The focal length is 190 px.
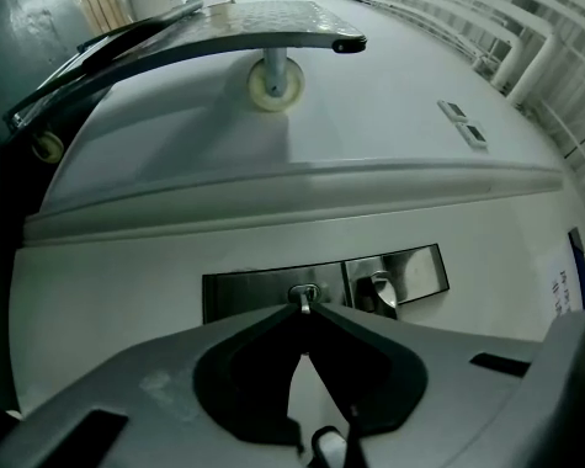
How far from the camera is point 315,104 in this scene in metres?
0.388

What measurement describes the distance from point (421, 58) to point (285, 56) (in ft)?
2.854

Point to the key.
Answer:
(302, 294)

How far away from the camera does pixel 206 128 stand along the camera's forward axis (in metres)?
0.371

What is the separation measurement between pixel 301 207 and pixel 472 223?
299 millimetres

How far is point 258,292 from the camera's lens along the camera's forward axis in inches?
8.51

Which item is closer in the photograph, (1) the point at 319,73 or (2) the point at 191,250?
(2) the point at 191,250

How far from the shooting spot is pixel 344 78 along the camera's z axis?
1.428 ft

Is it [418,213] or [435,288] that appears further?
[418,213]

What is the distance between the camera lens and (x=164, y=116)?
40.2cm

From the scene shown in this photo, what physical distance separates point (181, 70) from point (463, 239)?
0.997 m

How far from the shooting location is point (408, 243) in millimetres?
236

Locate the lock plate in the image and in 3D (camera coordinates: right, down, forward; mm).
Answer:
(265, 292), at (-32, 69, 216)

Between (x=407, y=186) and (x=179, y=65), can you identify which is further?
(x=179, y=65)

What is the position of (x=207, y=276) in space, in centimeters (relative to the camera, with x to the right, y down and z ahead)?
(-10.8, 5.6, 22.6)

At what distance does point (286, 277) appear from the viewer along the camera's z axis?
0.722ft

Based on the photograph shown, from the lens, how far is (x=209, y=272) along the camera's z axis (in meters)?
0.232

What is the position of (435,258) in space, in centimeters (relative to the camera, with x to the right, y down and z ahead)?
(20.0, 3.8, 22.4)

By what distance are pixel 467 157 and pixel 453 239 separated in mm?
279
